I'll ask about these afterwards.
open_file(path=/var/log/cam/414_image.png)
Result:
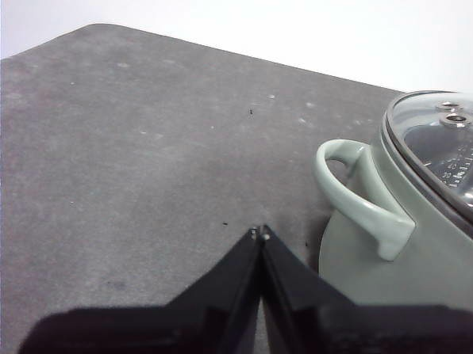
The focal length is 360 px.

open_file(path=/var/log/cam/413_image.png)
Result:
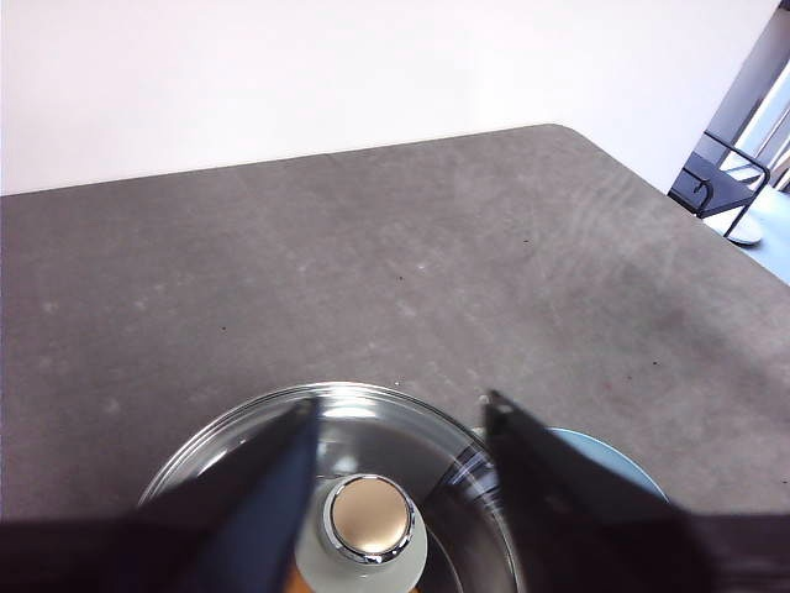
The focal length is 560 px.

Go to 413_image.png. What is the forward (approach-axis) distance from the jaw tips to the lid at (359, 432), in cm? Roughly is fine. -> roughly 23cm
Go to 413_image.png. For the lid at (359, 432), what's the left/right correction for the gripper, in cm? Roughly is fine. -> left 3cm
